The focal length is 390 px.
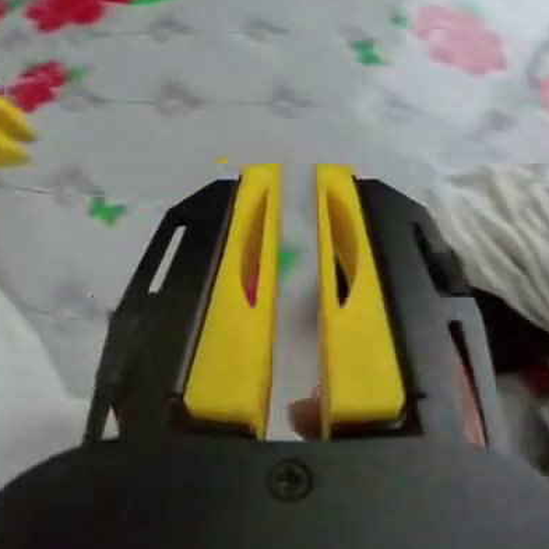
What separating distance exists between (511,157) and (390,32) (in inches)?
9.80

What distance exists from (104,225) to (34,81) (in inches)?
10.99

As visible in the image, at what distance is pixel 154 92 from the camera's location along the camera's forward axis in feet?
1.454

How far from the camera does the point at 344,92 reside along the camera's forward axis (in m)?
0.445

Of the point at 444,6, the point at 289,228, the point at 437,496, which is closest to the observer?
the point at 437,496

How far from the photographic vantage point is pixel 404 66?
18.11 inches

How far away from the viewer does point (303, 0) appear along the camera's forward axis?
19.55 inches

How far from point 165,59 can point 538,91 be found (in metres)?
0.543

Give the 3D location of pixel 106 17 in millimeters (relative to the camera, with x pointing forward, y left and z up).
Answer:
(492, 270, 387)

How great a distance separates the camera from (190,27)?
1.569 feet

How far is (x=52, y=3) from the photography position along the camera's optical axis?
514 mm

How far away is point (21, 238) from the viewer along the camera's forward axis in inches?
15.33

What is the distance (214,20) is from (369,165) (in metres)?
0.318

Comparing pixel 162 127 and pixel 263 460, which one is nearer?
pixel 263 460

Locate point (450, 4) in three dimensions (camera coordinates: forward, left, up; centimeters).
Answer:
(50.3, -29.7, 42.5)

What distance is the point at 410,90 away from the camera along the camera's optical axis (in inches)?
17.69

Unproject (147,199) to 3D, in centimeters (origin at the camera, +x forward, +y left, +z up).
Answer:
(40.2, 13.6, 7.7)

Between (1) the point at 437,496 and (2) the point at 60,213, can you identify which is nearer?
(1) the point at 437,496

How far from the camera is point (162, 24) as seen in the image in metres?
0.482

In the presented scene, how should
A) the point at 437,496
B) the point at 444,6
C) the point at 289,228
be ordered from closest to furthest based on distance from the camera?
the point at 437,496, the point at 289,228, the point at 444,6

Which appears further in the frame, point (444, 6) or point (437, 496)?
point (444, 6)

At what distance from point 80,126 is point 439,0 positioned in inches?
23.17

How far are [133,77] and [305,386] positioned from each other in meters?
0.424
